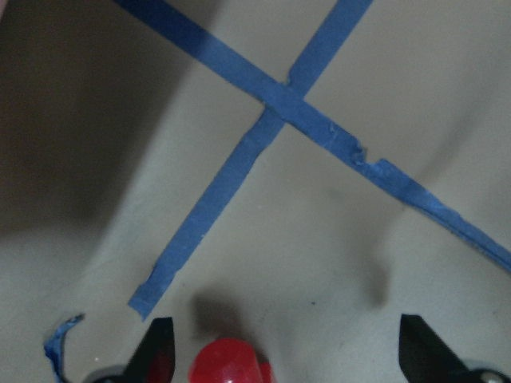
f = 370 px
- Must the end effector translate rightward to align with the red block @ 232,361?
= no
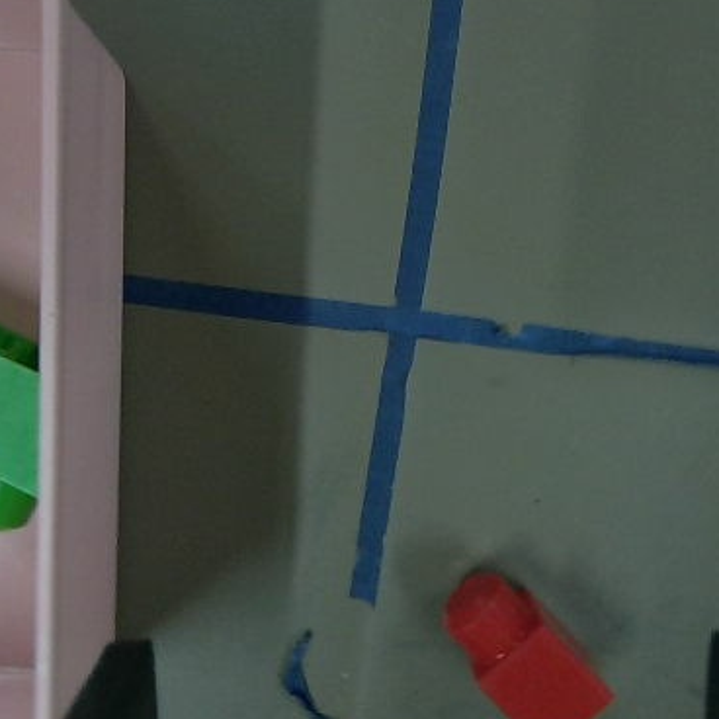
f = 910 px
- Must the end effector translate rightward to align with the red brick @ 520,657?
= yes
